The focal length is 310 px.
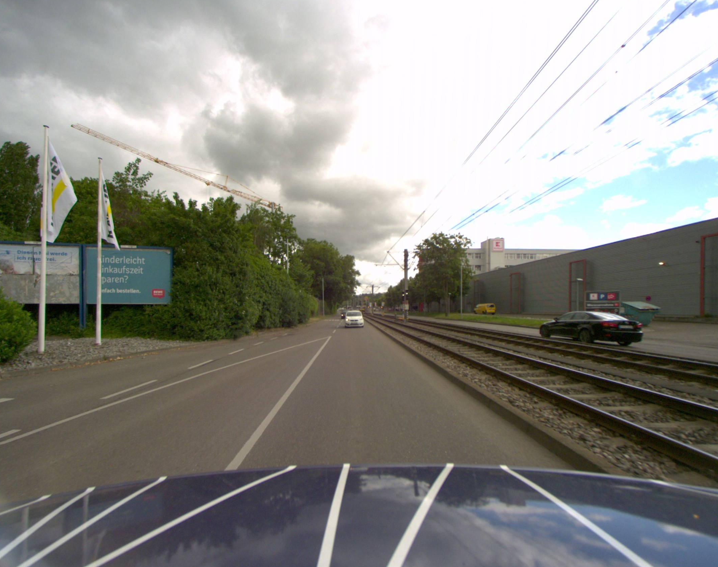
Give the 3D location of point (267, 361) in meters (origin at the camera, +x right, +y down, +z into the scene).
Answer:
(-3.16, 2.67, 10.12)

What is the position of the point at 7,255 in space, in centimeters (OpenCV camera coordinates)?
(-1566, -122, 1311)

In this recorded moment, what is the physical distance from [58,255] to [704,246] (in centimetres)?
4814

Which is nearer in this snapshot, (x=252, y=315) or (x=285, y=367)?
(x=285, y=367)

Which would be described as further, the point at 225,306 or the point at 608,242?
the point at 608,242

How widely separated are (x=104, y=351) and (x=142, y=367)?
309 centimetres

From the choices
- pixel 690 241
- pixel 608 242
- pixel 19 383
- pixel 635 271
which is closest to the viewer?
pixel 19 383

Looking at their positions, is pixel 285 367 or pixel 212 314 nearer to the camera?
pixel 285 367

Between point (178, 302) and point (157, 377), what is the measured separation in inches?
281

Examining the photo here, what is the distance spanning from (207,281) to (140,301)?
3.35 meters

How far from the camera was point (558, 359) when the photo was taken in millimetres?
8795

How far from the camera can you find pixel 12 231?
21696 millimetres

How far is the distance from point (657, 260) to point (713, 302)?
22.2 feet

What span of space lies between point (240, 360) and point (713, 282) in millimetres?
40625

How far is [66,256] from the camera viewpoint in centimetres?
1364

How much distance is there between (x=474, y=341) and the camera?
42.9 feet

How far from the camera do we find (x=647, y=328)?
35.8 ft

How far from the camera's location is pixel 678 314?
104 feet

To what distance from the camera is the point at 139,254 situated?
14338 millimetres

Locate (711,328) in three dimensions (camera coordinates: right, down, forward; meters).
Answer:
(24.88, 3.30, 22.55)

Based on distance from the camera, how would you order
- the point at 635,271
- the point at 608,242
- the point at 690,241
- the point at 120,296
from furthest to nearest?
1. the point at 608,242
2. the point at 635,271
3. the point at 690,241
4. the point at 120,296

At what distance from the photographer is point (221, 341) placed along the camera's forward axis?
15.1 m

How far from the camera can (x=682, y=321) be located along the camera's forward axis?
1172 inches
